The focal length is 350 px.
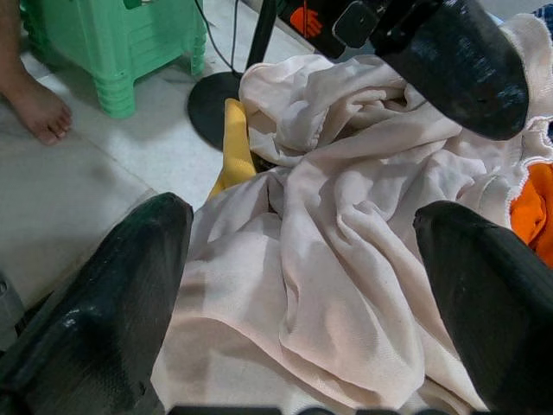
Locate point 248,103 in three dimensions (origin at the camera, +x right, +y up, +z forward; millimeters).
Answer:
(-20, 69, 237)

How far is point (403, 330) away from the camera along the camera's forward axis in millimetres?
113

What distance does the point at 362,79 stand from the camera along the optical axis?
0.169 m

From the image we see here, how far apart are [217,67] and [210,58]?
0.042m

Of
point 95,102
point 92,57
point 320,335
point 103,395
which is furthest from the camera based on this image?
point 95,102

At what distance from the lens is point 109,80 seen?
808 millimetres

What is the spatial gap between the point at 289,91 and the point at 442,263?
17.4 cm

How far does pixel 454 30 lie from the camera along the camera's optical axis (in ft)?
0.331

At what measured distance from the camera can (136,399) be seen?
0.070m

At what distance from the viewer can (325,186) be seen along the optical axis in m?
0.156

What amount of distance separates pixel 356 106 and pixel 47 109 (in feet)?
2.940

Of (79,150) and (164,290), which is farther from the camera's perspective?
(79,150)

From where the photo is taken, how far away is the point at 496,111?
0.401 ft

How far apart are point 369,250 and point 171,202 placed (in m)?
0.072

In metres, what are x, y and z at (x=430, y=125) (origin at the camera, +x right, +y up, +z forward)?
(0.070, 0.036, 0.159)

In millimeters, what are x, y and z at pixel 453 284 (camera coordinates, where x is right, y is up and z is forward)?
(42, -19, 82)

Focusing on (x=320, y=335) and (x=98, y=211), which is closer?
(x=320, y=335)

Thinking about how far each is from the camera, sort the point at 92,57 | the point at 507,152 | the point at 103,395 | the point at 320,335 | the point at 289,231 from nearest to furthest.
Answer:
the point at 103,395 < the point at 320,335 < the point at 289,231 < the point at 507,152 < the point at 92,57

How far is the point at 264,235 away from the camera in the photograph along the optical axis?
13.9cm

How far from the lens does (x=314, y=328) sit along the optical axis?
0.110m

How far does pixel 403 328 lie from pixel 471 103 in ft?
0.264

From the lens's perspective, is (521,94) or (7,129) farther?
(7,129)

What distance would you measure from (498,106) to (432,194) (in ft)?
0.138
